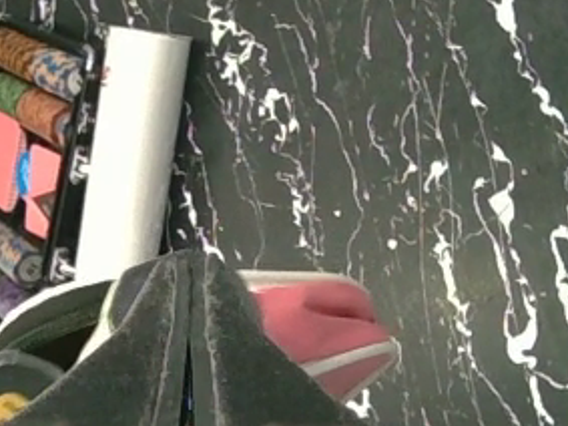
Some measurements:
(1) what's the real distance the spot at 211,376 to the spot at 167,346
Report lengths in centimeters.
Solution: 1.1 centimeters
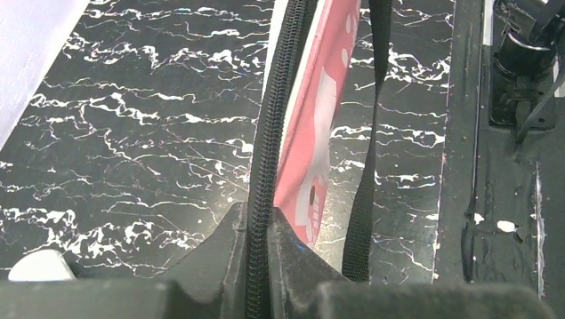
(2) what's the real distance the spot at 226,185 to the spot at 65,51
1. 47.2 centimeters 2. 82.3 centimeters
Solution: 1
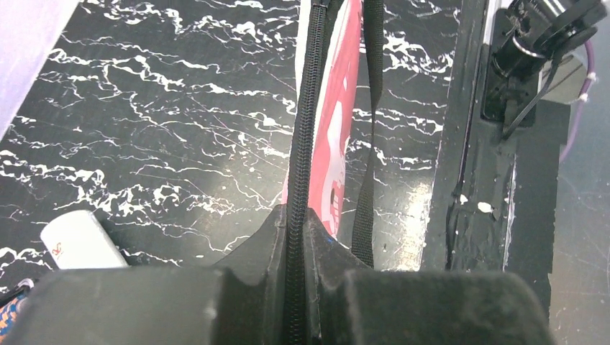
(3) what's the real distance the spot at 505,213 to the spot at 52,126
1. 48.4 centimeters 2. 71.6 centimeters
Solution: 2
